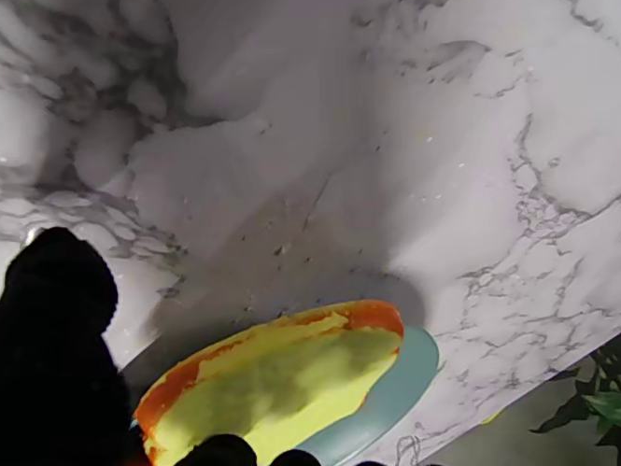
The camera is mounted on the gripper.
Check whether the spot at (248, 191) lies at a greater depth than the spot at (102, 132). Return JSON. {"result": true}
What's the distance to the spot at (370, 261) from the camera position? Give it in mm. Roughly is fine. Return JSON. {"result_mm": 207}
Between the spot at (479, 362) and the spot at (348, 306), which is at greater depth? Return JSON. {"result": "spot at (479, 362)"}
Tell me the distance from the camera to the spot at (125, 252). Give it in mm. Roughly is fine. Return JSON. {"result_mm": 141}
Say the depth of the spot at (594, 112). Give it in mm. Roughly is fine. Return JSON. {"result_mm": 207}
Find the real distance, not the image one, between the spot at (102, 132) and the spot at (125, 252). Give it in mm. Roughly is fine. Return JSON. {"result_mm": 40}
